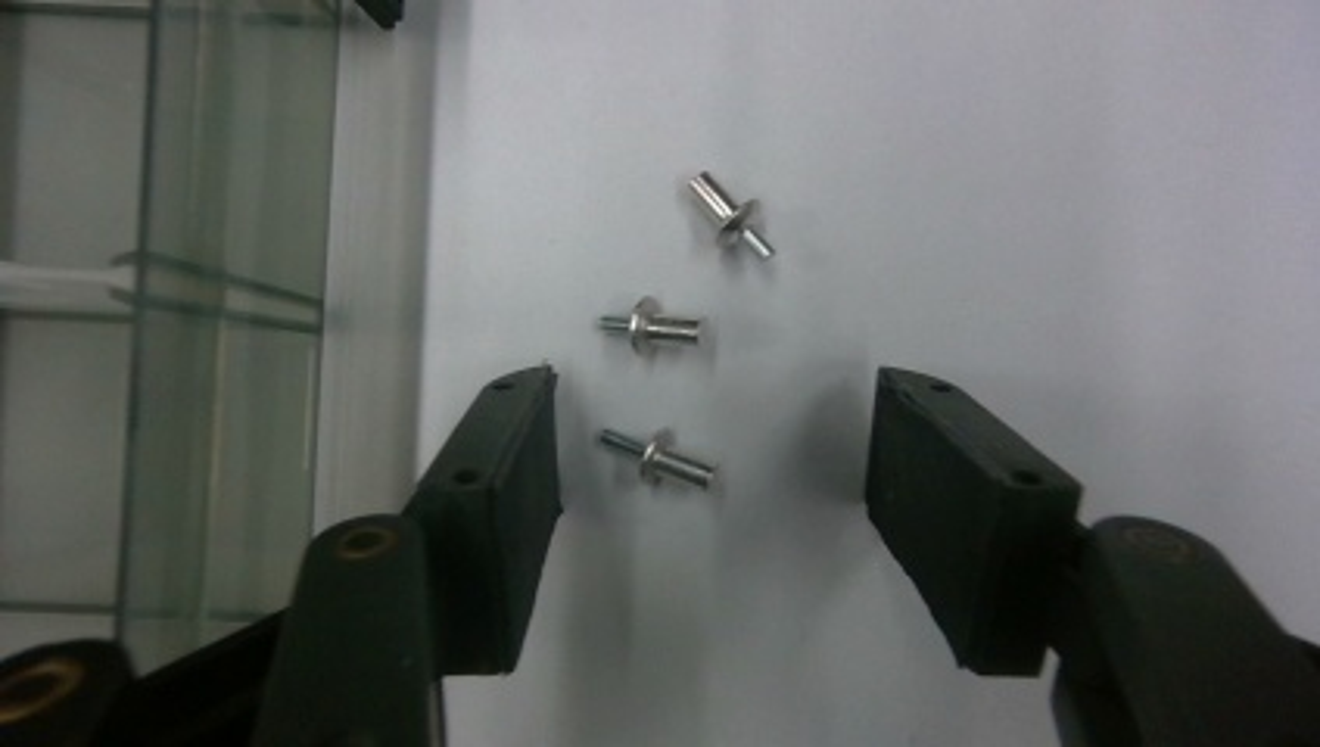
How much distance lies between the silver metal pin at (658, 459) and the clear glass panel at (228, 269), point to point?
About 7.4 cm, straight-line.

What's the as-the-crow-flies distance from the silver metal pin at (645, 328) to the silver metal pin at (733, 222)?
Around 2.1 cm, point to point.

